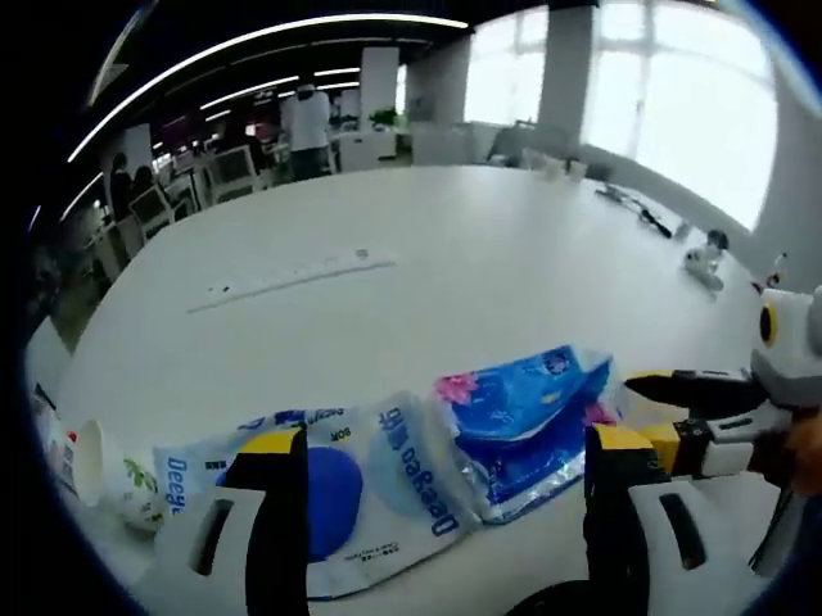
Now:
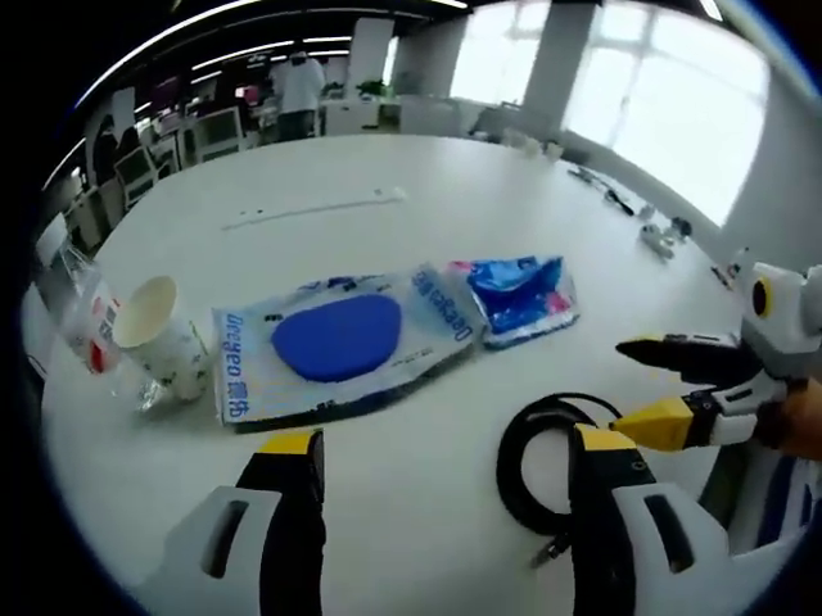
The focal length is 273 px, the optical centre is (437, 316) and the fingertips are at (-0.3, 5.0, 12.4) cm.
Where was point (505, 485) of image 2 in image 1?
out of view
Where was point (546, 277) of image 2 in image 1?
[588, 388]
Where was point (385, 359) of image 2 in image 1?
[338, 548]
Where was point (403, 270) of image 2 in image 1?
[371, 401]
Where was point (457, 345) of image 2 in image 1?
[435, 544]
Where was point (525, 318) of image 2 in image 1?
[550, 466]
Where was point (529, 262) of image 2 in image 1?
[564, 359]
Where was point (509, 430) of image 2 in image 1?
out of view
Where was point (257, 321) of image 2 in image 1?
[199, 468]
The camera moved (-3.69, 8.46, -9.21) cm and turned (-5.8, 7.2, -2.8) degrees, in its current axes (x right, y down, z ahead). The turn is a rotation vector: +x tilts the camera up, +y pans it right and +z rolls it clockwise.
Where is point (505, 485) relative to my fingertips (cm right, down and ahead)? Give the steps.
Same point in image 1: out of view, so can't triangulate
Depth ≈ 14.9 cm
Right of the camera ≈ 4.4 cm
Down from the camera ≈ 11.0 cm
Offset = (right, down, depth) - fingertips = (4.4, 11.0, 14.9) - (-0.3, 5.0, 12.4) = (4.7, 6.0, 2.5) cm
Between the fingers? no
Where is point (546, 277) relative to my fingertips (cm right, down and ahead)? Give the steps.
Same point in image 1: (588, 388)
Lens distortion: too large to triangulate
Depth ≈ 27.9 cm
Right of the camera ≈ 11.9 cm
Down from the camera ≈ -4.2 cm
Offset = (right, down, depth) - fingertips = (11.9, -4.2, 27.9) - (-0.3, 5.0, 12.4) = (12.2, -9.2, 15.5) cm
Between the fingers? no
